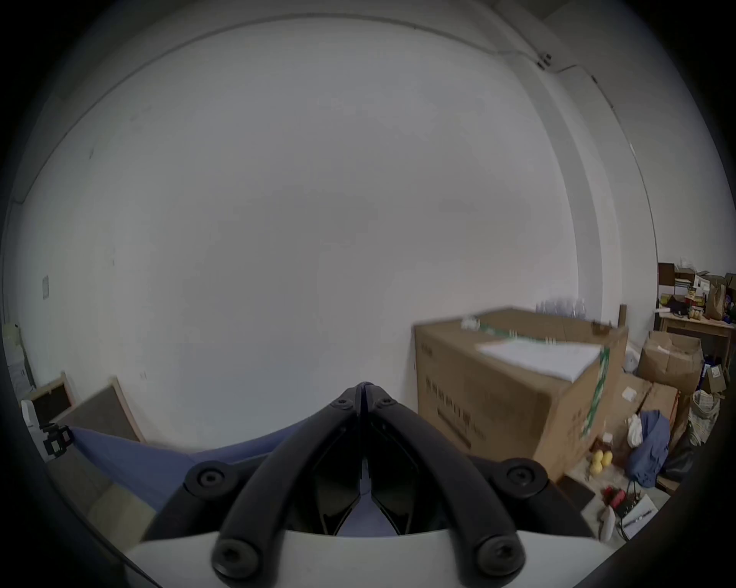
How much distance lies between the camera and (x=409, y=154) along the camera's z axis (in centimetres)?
75.3

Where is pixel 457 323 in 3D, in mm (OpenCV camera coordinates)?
(337, 108, 776)

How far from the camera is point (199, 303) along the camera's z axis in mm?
620

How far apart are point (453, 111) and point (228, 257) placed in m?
1.151

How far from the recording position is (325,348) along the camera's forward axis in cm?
76.2

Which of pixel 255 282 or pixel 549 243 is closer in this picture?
pixel 255 282

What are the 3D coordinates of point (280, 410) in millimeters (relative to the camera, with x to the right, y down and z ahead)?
(-340, 453, 731)

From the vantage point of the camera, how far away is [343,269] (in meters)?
0.750

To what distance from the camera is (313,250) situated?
71.6 cm

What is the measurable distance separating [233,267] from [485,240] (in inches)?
40.34

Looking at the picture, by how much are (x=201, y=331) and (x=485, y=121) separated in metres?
1.581

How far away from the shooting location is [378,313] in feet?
2.632

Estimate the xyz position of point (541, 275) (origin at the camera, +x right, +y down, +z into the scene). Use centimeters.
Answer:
(101.4, -11.5, 101.6)

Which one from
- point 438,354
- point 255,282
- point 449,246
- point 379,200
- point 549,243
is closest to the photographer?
point 438,354

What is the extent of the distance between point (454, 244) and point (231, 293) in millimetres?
865

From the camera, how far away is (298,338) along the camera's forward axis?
2.401 feet

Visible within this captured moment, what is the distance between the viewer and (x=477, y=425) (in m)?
0.383

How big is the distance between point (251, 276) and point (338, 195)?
41.1 centimetres

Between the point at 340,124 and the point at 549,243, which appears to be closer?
the point at 340,124

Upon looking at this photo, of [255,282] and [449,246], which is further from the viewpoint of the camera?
[449,246]

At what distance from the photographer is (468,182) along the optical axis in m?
0.812

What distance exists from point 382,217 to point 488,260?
1.742 feet

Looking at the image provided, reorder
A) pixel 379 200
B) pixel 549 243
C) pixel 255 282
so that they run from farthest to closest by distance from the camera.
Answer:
1. pixel 549 243
2. pixel 379 200
3. pixel 255 282
